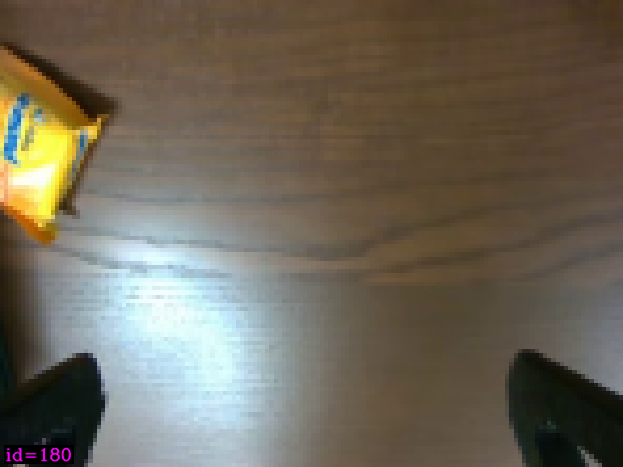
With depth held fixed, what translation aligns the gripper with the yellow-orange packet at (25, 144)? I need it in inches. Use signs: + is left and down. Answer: (5.3, -1.0)
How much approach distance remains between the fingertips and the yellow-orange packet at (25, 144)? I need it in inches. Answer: 5.2
